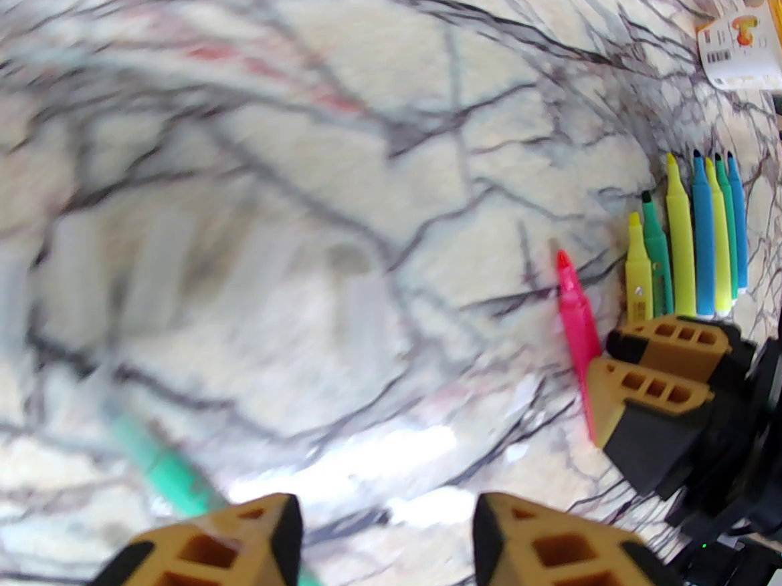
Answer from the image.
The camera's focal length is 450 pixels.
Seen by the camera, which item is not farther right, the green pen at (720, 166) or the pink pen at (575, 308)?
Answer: the pink pen
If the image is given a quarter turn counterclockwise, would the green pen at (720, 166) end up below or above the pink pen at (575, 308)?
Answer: above
